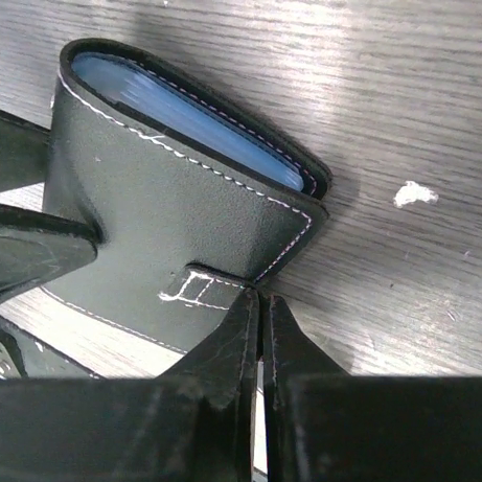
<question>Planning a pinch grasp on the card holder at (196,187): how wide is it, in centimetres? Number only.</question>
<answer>7.5</answer>
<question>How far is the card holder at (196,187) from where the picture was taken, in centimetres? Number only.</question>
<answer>11.9</answer>
